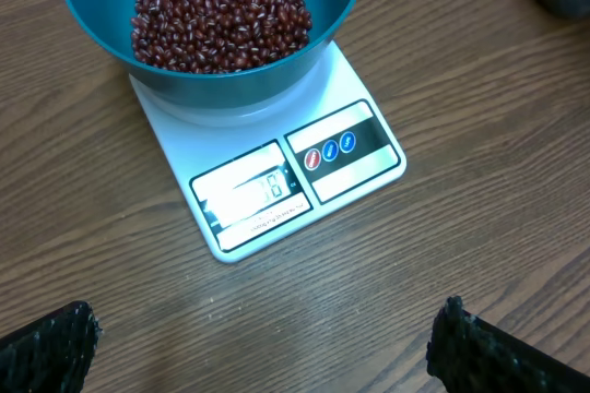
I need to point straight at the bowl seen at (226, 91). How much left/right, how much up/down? left by 0.9 inches, up by 1.6 inches
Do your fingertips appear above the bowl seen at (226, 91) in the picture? no
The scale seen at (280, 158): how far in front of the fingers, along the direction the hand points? 6.4 inches
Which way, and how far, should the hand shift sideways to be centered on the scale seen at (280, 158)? right by 0.3 inches
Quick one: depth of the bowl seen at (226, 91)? 7.4 inches
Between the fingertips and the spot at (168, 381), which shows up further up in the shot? the fingertips
